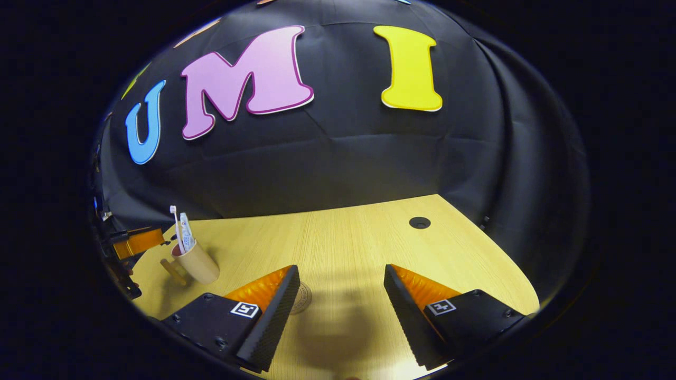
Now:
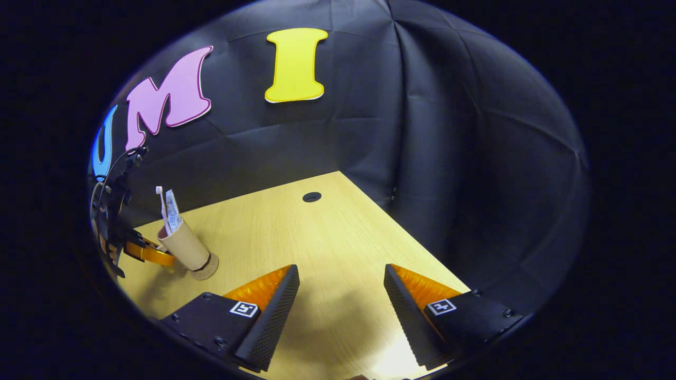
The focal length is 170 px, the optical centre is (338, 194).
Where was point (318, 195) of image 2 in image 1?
[426, 221]
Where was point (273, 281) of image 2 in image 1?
on the gripper
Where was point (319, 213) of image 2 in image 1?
[433, 243]
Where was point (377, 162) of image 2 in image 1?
[476, 188]
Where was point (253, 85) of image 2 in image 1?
[362, 82]
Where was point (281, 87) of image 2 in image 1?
[399, 91]
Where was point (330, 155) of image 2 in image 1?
[434, 176]
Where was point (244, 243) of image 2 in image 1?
[347, 274]
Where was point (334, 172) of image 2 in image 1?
[433, 195]
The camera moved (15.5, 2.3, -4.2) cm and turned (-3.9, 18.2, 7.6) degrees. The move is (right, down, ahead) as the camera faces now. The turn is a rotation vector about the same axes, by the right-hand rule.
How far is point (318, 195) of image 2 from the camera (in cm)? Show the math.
Same point in image 1: (426, 221)
Lens distortion: too large to triangulate
Depth: about 47.0 cm
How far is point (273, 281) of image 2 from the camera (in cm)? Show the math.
Same point in image 1: it moves with the camera, so can't triangulate
Depth: about 11.1 cm
